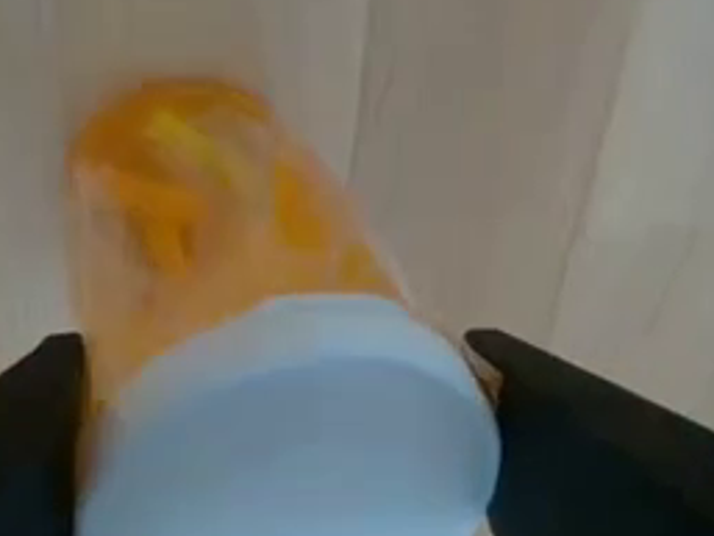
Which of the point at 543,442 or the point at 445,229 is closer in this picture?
the point at 543,442

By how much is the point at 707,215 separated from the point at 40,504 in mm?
147

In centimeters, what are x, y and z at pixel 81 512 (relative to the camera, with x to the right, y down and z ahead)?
(-2.7, 2.4, 8.5)

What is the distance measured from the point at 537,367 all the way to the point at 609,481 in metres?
0.022

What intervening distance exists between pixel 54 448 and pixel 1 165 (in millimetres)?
63

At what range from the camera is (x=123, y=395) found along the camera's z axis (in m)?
0.084

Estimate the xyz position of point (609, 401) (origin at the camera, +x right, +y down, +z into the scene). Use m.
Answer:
(0.023, 0.013, 0.093)

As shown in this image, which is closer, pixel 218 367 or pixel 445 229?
pixel 218 367

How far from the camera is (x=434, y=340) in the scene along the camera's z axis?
90 mm

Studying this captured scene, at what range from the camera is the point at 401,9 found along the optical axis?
13.8 cm

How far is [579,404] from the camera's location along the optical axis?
0.091 meters

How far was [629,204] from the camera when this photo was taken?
0.178 meters

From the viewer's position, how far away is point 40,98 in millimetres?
124

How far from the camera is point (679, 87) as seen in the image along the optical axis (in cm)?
16.6

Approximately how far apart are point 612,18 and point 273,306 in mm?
93

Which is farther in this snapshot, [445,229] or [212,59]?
[445,229]

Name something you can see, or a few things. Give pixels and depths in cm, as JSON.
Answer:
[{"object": "orange bottle", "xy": [229, 292], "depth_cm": 9.0}]

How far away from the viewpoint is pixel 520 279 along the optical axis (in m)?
0.179
